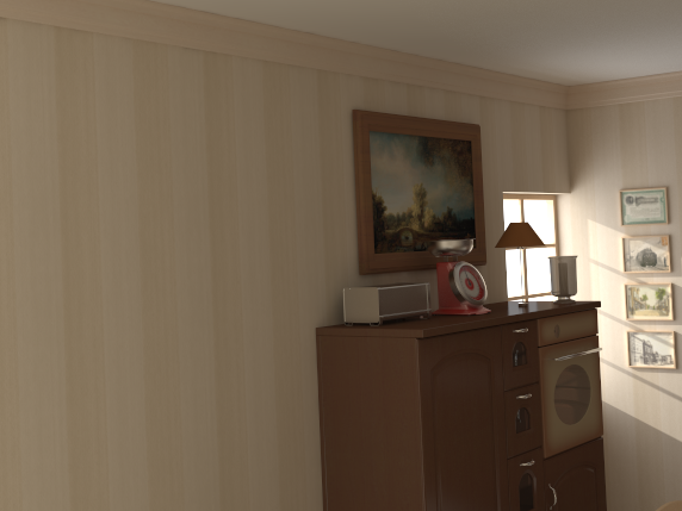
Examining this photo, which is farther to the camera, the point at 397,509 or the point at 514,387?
the point at 514,387

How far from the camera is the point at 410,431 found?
3.88m

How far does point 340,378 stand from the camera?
4.08 metres

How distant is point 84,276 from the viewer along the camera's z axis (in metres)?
3.29

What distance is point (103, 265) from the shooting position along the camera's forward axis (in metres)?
3.35

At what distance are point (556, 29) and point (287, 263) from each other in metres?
1.44

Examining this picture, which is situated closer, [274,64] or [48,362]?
[48,362]

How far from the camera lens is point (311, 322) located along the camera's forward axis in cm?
414

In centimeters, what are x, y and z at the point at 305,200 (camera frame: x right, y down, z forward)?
(-14, -21, 413)

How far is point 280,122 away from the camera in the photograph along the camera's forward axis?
4.02 metres

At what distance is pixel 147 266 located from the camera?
3.49 meters

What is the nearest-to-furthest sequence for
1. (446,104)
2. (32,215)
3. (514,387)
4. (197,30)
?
(32,215), (197,30), (514,387), (446,104)

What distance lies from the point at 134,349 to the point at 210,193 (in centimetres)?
63

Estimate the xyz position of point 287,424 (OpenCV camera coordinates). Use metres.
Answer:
(-0.20, 0.63, 4.01)

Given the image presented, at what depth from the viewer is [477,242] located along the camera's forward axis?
5062 mm

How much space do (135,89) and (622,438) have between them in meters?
3.57

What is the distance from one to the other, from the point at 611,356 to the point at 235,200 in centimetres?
283

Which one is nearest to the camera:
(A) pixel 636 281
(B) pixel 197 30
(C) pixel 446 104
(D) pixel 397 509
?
(B) pixel 197 30

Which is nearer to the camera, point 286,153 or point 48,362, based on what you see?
point 48,362

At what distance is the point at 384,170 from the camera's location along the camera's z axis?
4502 millimetres

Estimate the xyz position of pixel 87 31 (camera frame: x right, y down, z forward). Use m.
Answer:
(-0.80, -0.71, 3.32)

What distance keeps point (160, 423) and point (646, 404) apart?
313 centimetres

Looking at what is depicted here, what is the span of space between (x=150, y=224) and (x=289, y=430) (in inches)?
39.9
